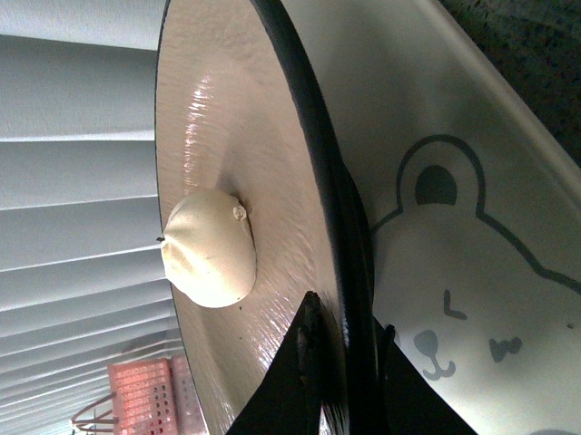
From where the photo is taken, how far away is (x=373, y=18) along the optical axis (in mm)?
128

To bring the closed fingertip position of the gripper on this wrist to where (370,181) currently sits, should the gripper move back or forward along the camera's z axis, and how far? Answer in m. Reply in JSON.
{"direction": "forward", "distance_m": 0.040}

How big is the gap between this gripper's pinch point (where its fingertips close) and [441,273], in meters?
0.043

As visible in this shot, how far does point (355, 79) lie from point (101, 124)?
28.5 cm

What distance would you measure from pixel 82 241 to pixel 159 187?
0.354m

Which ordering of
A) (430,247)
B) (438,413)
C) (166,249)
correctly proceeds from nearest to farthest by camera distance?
(438,413) → (430,247) → (166,249)

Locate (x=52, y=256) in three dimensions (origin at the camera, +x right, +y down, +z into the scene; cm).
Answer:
(-34.9, 5.0, 52.4)

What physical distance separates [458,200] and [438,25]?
49 millimetres

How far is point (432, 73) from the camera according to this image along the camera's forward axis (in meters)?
0.107

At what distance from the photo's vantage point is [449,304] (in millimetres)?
112

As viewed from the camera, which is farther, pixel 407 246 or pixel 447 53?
pixel 407 246

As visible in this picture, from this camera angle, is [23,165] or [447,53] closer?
[447,53]

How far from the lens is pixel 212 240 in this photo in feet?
0.510

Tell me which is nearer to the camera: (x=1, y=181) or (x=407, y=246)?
(x=407, y=246)

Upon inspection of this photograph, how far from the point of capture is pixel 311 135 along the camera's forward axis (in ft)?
0.206

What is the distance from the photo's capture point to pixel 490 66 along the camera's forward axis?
0.291 feet

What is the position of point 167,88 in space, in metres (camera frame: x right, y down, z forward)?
(-0.069, -0.074, 0.200)

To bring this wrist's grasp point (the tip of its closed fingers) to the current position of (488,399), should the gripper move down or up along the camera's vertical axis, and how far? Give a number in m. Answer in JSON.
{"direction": "down", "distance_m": 0.028}

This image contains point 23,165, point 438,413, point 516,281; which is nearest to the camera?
point 438,413

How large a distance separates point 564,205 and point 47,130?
1.265ft

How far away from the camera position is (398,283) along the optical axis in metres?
0.132

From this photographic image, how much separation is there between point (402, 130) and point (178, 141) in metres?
0.146

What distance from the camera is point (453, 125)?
0.340 ft

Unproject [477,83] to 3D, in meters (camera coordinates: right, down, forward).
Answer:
(0.048, -0.035, 0.091)

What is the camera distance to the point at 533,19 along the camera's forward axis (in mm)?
87

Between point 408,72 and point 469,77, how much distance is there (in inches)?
1.04

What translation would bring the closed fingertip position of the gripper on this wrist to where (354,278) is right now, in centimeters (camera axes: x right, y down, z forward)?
(0.3, -1.3, -3.8)
